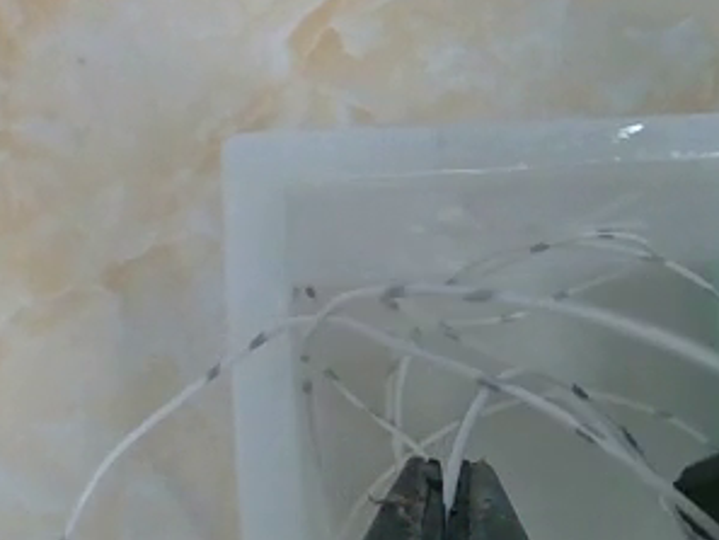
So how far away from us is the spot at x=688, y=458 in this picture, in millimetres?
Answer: It's about 242 millimetres away.
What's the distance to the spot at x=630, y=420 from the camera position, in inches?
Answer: Estimated at 9.6 inches.
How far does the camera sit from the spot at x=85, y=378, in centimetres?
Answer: 24.9 centimetres or so.
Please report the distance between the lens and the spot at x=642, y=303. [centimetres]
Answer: Approximately 24.9 centimetres.
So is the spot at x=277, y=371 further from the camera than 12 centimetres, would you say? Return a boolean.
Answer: True
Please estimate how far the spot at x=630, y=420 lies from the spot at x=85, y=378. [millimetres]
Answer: About 129 millimetres apart.
